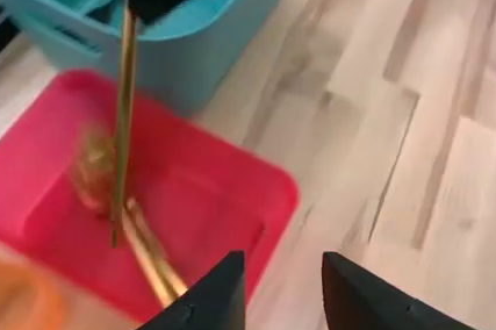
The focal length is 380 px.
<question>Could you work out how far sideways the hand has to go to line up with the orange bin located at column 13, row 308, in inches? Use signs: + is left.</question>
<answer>+7</answer>
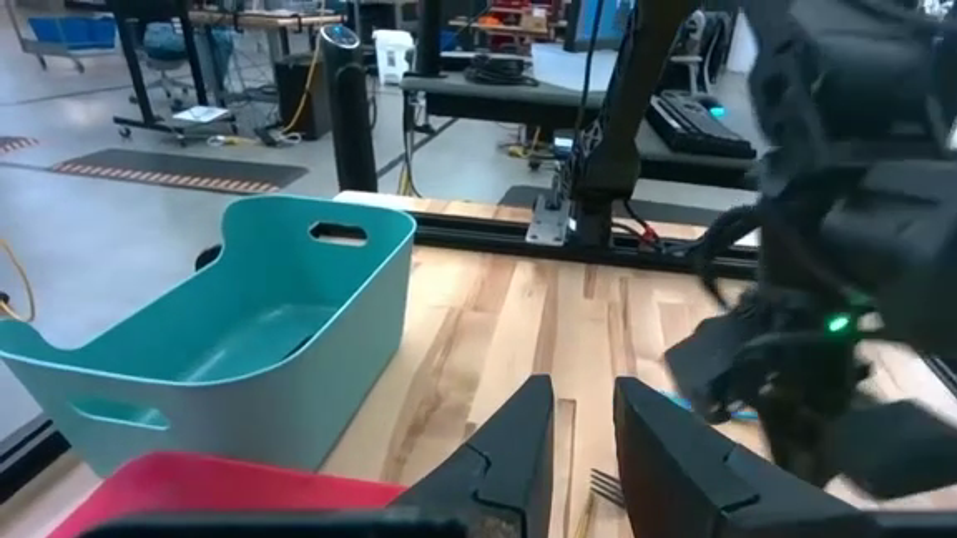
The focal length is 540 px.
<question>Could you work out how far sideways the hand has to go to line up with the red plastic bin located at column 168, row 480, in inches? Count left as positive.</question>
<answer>+9</answer>
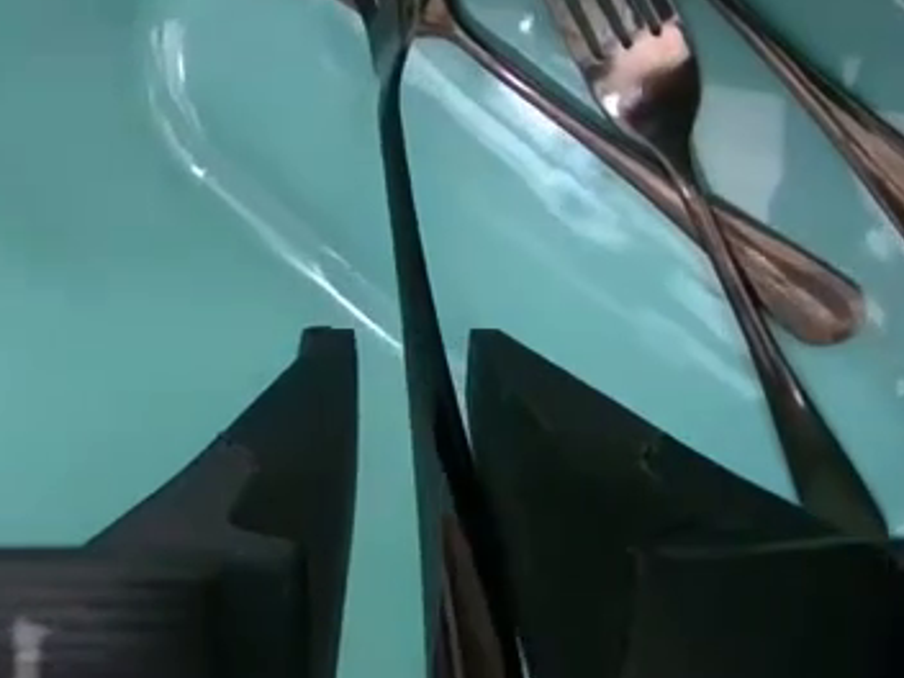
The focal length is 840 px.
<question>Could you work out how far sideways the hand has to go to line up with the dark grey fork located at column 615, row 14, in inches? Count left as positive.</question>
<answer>-2</answer>
